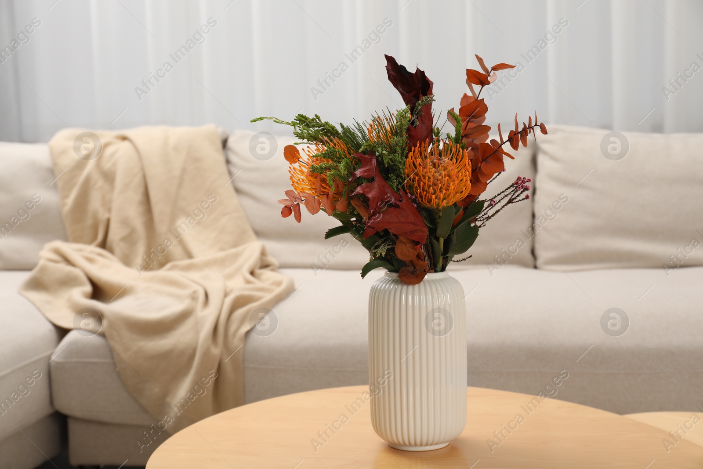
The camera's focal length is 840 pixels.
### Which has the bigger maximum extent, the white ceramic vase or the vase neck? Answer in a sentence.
The white ceramic vase is larger.

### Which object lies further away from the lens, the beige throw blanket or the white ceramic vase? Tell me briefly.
The beige throw blanket, I'd say.

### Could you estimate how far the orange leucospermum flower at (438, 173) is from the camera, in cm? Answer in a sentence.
The orange leucospermum flower at (438, 173) sits about 110.4 cm away.

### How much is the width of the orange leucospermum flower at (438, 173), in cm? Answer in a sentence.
I'd say 8.8 cm.

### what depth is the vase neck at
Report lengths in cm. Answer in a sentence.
Its depth is about 119.3 cm.

